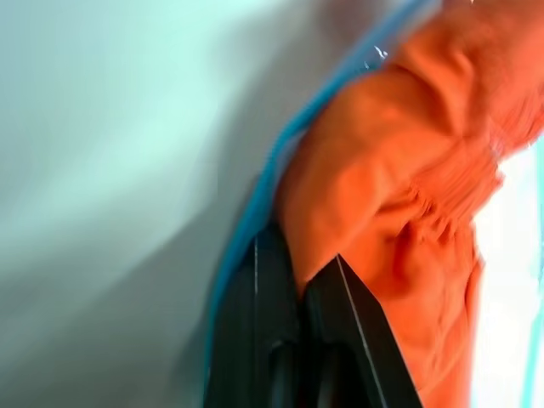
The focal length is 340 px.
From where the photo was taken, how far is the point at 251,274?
65mm

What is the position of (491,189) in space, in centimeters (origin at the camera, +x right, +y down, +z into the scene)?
(10.4, -0.7, 15.3)

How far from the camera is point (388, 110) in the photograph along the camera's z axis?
8.7cm

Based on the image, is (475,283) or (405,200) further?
(475,283)

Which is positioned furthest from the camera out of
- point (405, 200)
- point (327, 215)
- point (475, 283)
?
point (475, 283)

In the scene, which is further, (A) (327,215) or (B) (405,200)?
(B) (405,200)

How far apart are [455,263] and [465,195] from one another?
0.031 metres

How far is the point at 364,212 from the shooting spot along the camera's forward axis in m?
0.073

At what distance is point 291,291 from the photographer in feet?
0.208

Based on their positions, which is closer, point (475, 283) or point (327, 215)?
point (327, 215)

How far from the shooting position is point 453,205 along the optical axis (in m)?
0.139

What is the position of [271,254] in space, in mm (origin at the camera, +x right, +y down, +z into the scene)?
(1, 10, 69)

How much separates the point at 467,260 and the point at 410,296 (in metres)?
0.063

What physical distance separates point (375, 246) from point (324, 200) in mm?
47

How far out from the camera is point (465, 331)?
0.561ft

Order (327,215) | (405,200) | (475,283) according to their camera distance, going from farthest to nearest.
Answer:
(475,283) > (405,200) > (327,215)

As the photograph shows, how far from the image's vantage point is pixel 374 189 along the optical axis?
2.97 inches

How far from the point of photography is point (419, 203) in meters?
0.123

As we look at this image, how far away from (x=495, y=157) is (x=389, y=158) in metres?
0.098

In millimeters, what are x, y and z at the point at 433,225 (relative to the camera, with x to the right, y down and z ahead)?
(66, 9, 132)

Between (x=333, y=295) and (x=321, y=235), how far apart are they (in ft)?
0.041

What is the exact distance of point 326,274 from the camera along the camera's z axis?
67 mm
